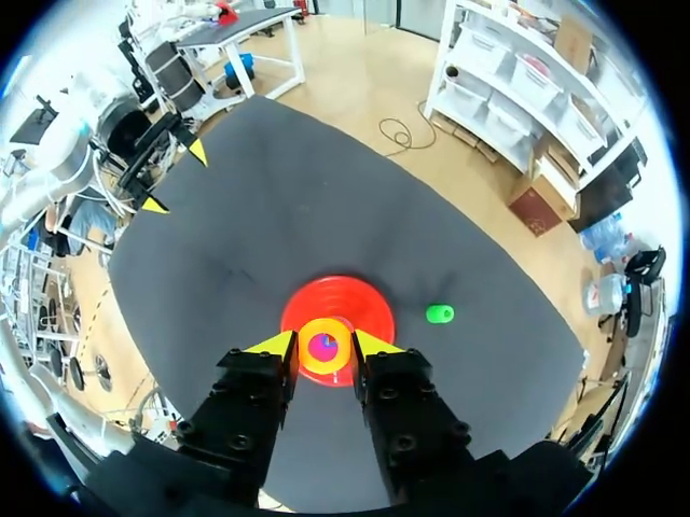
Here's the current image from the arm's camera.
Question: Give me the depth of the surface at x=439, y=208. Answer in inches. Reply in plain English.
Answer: In this image, the depth of the surface at x=439, y=208 is roughly 14.4 inches.

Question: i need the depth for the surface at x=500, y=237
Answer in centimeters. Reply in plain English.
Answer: The estimated depth of the surface at x=500, y=237 from the camera is 107.6 centimeters.

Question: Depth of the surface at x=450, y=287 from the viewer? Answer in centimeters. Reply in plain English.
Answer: Relative to the camera, the surface at x=450, y=287 sits at a depth of 33.0 centimeters.

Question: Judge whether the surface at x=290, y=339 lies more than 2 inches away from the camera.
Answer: yes

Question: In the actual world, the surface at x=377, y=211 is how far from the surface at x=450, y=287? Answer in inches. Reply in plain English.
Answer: The segment joining the surface at x=377, y=211 and the surface at x=450, y=287 has a length of 6.9 inches.

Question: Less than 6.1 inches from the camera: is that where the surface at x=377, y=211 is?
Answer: no

